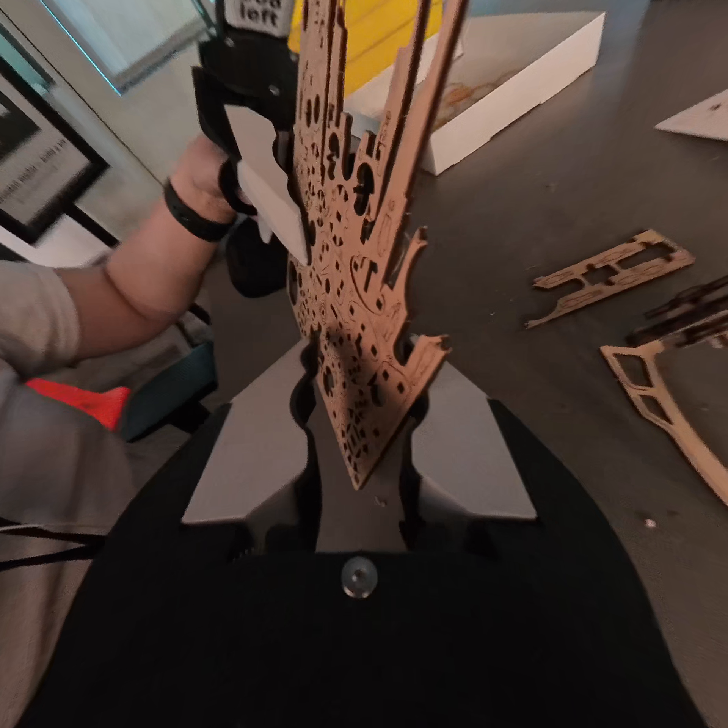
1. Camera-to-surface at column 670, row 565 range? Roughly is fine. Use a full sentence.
The distance between the camera and the surface at column 670, row 565 comes out to 10 cm.
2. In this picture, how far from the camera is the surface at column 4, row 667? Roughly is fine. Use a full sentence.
The camera sees the surface at column 4, row 667 at a depth of 15 cm.
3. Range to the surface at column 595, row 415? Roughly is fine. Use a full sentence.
The distance between the camera and the surface at column 595, row 415 comes out to 14 cm.
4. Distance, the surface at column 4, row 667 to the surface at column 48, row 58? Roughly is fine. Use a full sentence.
Going straight from the surface at column 4, row 667 to the surface at column 48, row 58 covers 289 cm.
